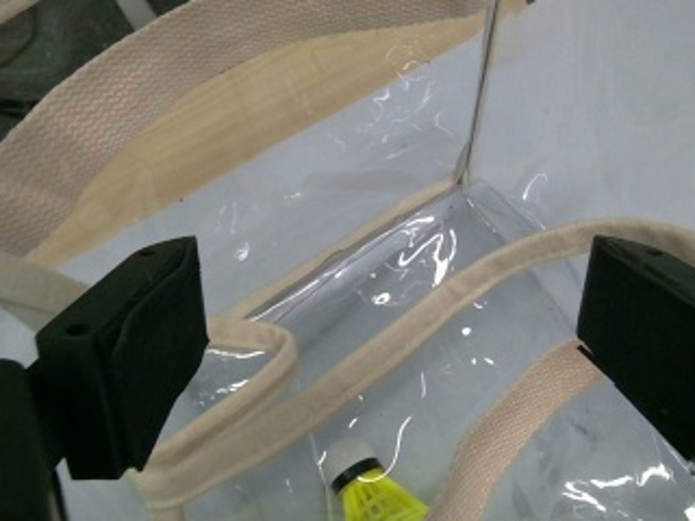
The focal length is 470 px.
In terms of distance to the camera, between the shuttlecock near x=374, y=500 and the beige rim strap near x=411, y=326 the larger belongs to the shuttlecock.
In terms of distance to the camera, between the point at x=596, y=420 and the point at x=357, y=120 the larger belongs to the point at x=357, y=120.
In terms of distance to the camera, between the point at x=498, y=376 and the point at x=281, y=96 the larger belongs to the point at x=281, y=96.
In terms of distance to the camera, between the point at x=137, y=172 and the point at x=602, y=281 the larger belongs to the point at x=137, y=172.
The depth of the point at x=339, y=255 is 11 inches.
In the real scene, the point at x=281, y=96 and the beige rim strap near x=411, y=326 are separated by 10 inches, point to point.
